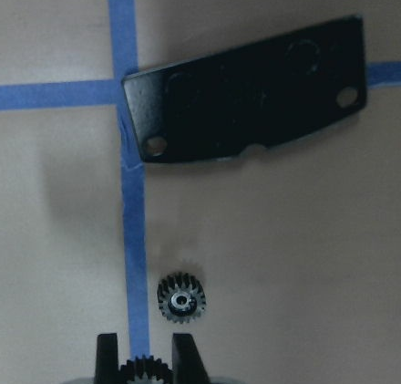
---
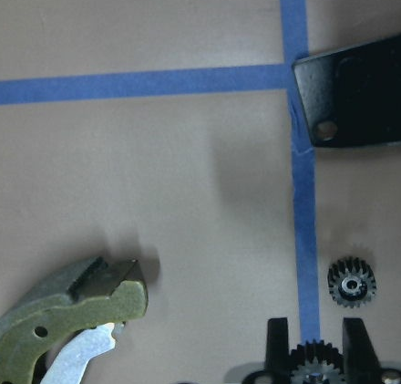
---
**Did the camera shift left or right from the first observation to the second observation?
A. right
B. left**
B

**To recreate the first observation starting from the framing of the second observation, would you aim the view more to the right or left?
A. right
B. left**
A

